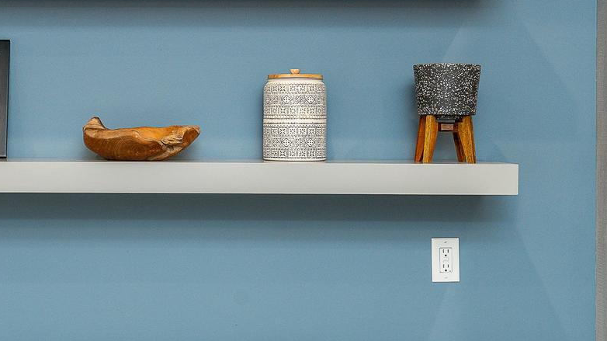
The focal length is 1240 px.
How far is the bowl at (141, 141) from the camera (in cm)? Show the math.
Edges: (83, 128), (196, 138)
Actual size ~ 29.4 cm
Size in the image = sqrt((196 - 83)**2 + (138 - 128)**2) = 113 px
Distance = focal length * actual size / size in the image = 1240 * 29.4 / 113 = 322.6 cm
